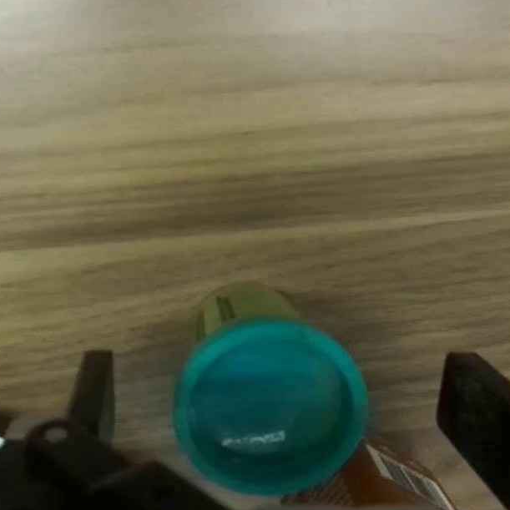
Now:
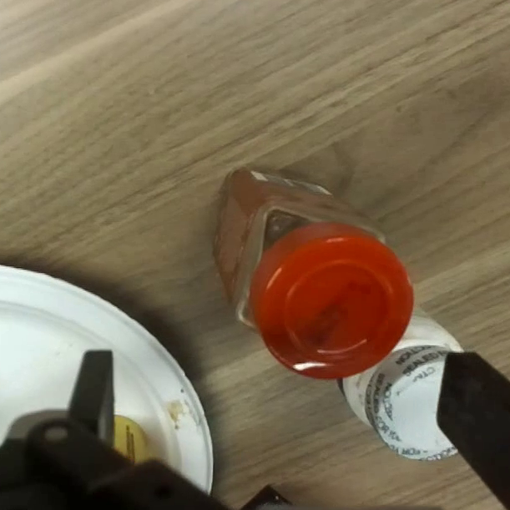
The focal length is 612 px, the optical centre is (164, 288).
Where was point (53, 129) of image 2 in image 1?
[148, 310]
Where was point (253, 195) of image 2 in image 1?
out of view
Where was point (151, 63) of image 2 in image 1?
[288, 279]
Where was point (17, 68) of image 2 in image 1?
[134, 234]
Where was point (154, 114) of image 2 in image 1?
hidden
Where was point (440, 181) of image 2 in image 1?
out of view
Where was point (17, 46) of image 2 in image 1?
[145, 211]
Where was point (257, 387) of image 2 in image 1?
out of view
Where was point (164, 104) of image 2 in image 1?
hidden
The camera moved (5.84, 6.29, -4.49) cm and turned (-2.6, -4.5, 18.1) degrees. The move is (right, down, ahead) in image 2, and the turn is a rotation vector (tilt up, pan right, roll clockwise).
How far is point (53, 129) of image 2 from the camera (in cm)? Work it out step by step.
Same point in image 1: (148, 310)
Lens distortion: small
Without the rotation = (148, 310) rotated by (2.6, 4.5, -18.1) degrees = (199, 279)
Disparity in y = 279 - 129 = 150 px
Pixels from centre = 279 - 288 = -9 px
Depth = (focal length * move down - pixels from centre * move ahead) / disparity = (612 * 6.29 - (-9) * (-4.49)) / 150 = (3849.48 - 40.41) / 150 = 3809.07 / 150 = 25.4 cm
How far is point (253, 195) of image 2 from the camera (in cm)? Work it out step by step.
Same point in image 1: out of view, so can't triangulate
Depth ~ 21.2 cm
